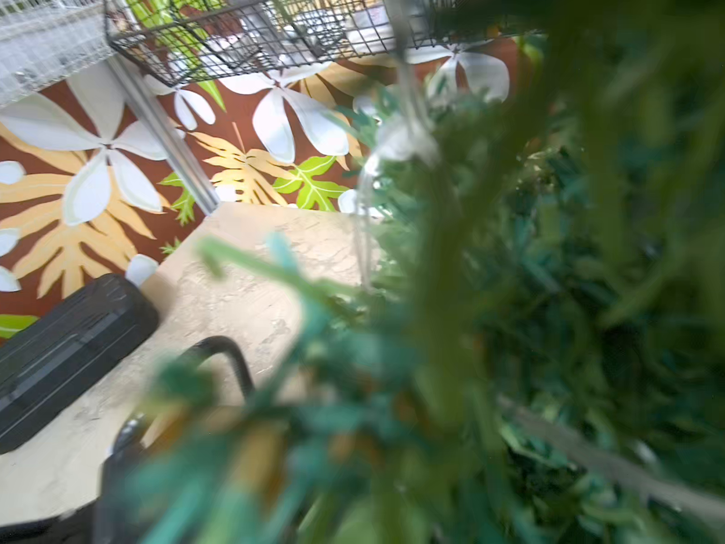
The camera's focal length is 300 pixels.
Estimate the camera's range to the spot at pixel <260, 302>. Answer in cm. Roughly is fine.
About 50 cm

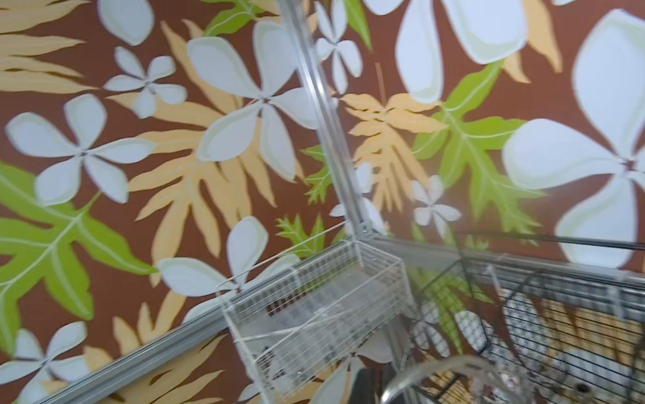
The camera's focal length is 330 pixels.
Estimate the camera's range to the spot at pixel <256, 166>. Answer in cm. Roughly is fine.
About 61 cm

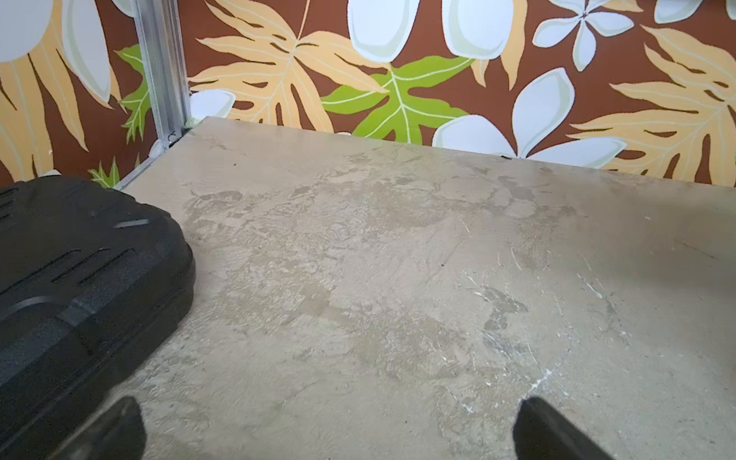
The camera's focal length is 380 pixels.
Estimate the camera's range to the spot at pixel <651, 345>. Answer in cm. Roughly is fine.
About 29 cm

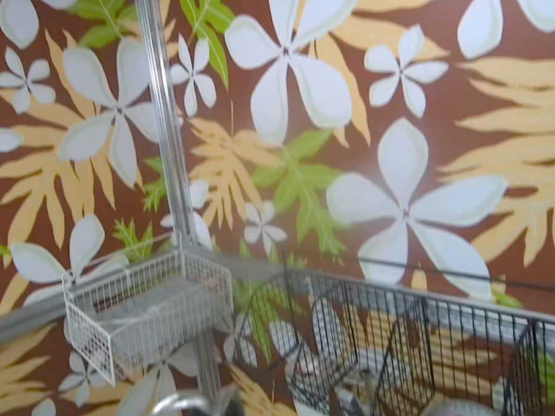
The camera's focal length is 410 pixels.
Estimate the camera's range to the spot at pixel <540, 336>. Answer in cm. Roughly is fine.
About 49 cm

